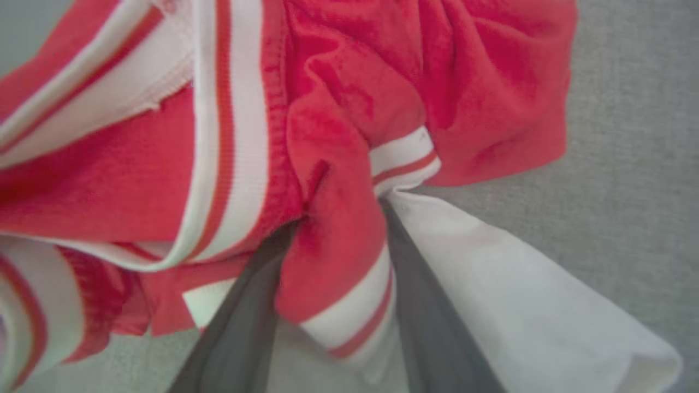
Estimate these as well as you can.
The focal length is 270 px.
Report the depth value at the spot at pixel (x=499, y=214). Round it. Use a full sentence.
The spot at pixel (x=499, y=214) appears at a camera distance of 9 cm.
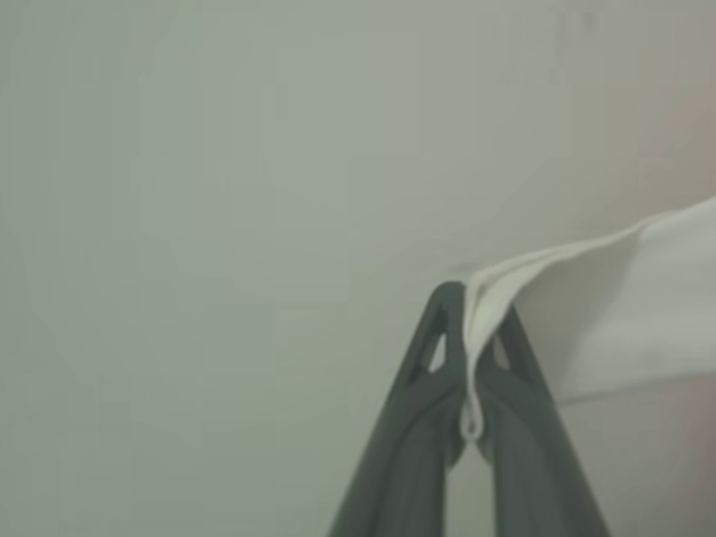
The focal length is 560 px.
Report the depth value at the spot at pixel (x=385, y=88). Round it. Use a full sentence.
The spot at pixel (x=385, y=88) appears at a camera distance of 28 cm.
